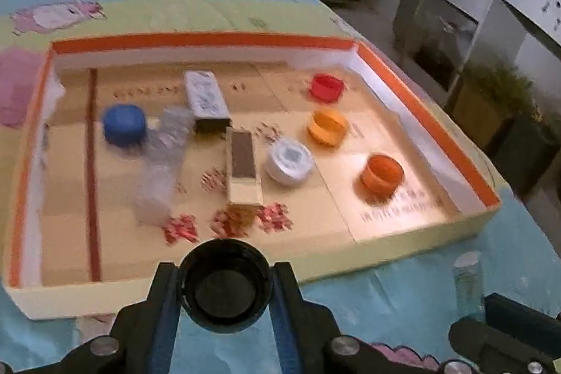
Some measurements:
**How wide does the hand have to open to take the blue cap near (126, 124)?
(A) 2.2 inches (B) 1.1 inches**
B

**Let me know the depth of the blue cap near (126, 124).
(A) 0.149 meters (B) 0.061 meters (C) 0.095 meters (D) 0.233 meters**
D

